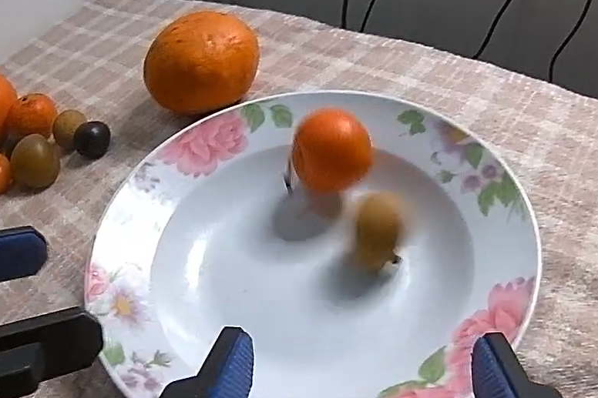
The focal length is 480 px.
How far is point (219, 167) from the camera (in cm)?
21.8
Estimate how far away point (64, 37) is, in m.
0.39
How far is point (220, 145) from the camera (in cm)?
22.1
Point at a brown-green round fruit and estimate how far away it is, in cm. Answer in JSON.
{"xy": [36, 158], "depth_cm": 23.5}
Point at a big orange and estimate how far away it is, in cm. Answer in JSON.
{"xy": [203, 61], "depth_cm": 24.2}
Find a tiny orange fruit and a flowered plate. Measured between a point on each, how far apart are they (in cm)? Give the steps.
Tiny orange fruit: at (331, 148), depth ≈ 19.5 cm
Flowered plate: at (203, 242), depth ≈ 20.1 cm
Gap in the image plane ≈ 7.0 cm
Depth gap = 20.1 - 19.5 = 0.6 cm
Total distance = √(gap in the image plane² + depth gap²) = √(7.0² + 0.6²) = 7.0 cm
